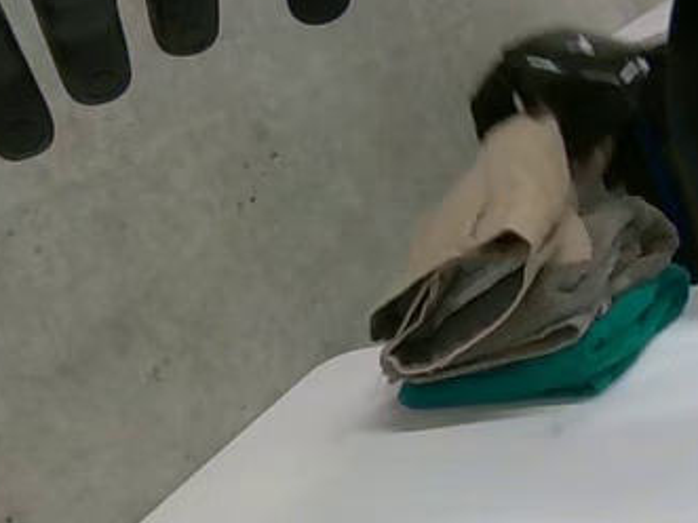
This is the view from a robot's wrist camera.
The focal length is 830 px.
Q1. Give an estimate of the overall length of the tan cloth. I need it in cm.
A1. roughly 23.7 centimeters

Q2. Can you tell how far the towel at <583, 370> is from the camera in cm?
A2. roughly 61.2 centimeters

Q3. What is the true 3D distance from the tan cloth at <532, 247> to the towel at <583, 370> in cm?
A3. roughly 10.1 centimeters

